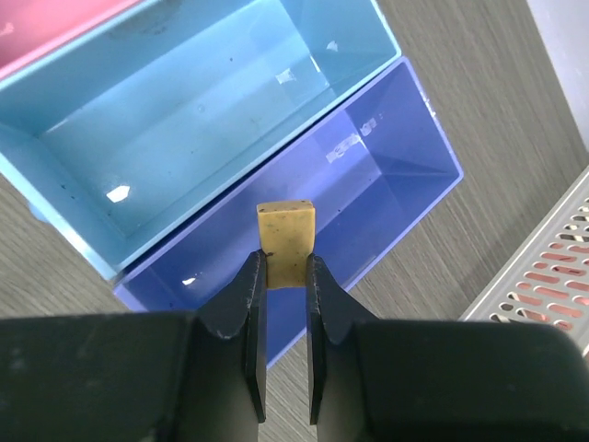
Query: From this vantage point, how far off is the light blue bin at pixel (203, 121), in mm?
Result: Roughly 209 mm.
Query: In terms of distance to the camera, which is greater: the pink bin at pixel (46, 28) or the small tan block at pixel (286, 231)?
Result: The pink bin is deeper.
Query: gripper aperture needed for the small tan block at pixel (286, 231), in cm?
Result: Approximately 2.0 cm.
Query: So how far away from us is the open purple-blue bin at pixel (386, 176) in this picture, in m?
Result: Close to 0.250 m.
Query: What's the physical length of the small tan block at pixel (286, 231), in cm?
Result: around 3.4 cm
